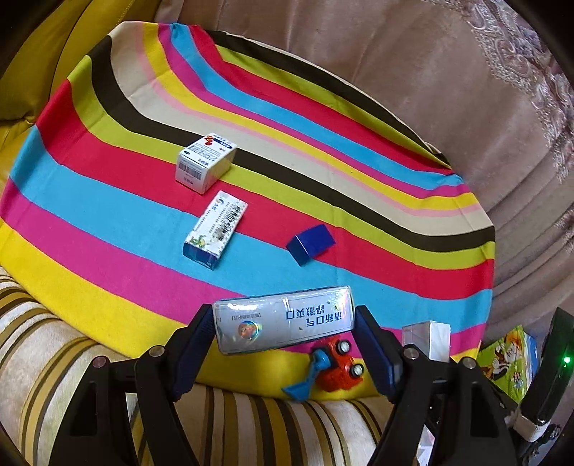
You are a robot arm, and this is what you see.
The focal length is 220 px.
Question: how far the striped cloth at (108, 229) from the long shiny carton at (283, 323)
Answer: approximately 18.7 centimeters

Question: Estimate, in the real 3D scene, the distance from the blue block at (310, 243) to the spot at pixel (380, 132).
Answer: approximately 46.2 centimeters

Question: Please tell me the depth of the blue block at (310, 243) as seen from the camera.
Answer: approximately 22.7 centimeters

Question: Distance from the spot at pixel (146, 92) to the spot at pixel (381, 232)?
Answer: approximately 47.9 centimeters

Question: Please compare the long shiny carton at (283, 323) and the striped cloth at (108, 229) and say which is nearer to the camera.
Answer: the long shiny carton

Question: Tell me the distance from the viewpoint to the spot at pixel (258, 268).
Answer: approximately 21.3 centimeters

Question: Tell me which of the spot at pixel (262, 171) and the spot at pixel (265, 81) sits nearer to the lens.
Answer: the spot at pixel (262, 171)

